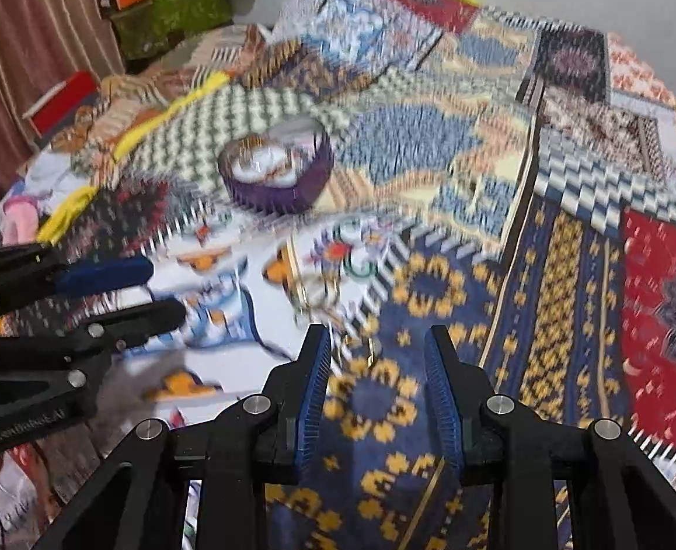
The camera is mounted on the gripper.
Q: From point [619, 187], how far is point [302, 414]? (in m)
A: 0.321 meters.
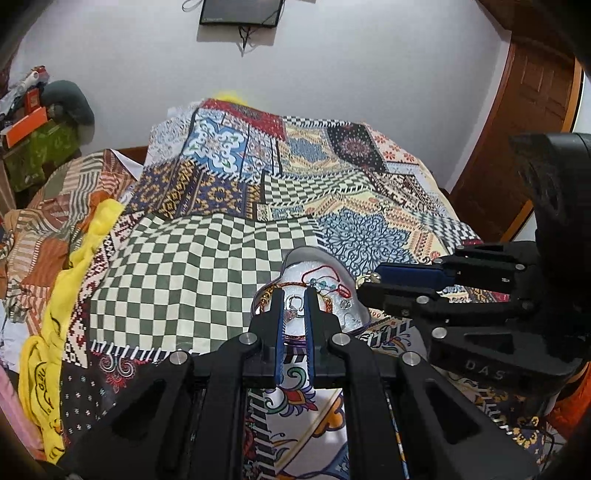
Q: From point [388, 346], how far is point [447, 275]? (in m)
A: 0.089 meters.
